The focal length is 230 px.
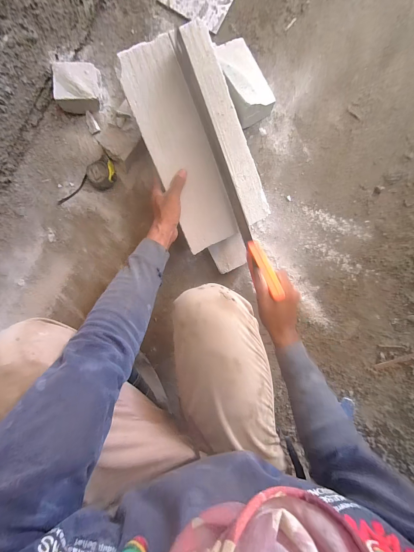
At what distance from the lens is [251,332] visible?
0.39m

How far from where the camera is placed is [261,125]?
2.177 ft

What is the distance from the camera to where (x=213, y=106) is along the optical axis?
473 millimetres

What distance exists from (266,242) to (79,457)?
2.025 ft

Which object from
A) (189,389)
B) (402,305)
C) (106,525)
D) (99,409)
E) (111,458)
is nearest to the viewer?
(106,525)

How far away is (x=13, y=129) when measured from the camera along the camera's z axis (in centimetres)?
62.8

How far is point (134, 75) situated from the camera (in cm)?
46.0

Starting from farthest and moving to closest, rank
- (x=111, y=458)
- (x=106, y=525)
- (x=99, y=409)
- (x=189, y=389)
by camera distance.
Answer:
(x=189, y=389) > (x=111, y=458) > (x=99, y=409) > (x=106, y=525)

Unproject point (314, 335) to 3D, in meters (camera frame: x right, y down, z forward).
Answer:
(0.322, 0.177, 0.696)

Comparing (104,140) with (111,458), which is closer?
(111,458)

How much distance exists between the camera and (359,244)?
68.2 cm

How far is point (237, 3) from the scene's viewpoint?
2.103 feet

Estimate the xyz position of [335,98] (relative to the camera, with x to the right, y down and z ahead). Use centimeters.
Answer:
(36.0, -49.9, 65.4)

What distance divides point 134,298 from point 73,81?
63.3 centimetres

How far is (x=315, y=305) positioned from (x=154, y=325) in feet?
1.60

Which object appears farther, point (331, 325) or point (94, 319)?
point (331, 325)

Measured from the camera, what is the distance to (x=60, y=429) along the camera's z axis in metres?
0.22

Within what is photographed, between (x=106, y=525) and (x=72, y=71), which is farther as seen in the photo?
(x=72, y=71)

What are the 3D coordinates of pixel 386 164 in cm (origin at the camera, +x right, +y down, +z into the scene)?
(51.5, -32.0, 66.9)

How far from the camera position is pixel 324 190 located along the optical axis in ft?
2.22

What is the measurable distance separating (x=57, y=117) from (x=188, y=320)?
2.413 feet

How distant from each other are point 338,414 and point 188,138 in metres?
0.58

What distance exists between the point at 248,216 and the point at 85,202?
500 mm
